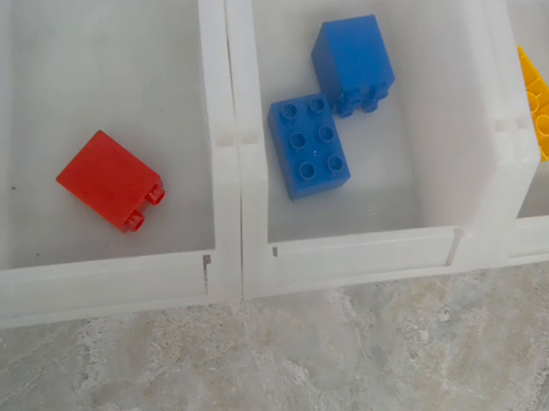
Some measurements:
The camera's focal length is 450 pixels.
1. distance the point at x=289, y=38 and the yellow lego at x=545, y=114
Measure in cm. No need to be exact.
17 centimeters
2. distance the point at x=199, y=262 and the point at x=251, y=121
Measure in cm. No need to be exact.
6 centimeters
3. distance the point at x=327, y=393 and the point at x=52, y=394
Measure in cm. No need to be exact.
13 centimeters
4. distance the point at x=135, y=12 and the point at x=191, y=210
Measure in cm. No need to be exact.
11 centimeters
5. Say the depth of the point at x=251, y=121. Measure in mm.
180 millimeters
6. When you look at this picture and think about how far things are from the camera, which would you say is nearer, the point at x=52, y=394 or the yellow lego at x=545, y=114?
the point at x=52, y=394
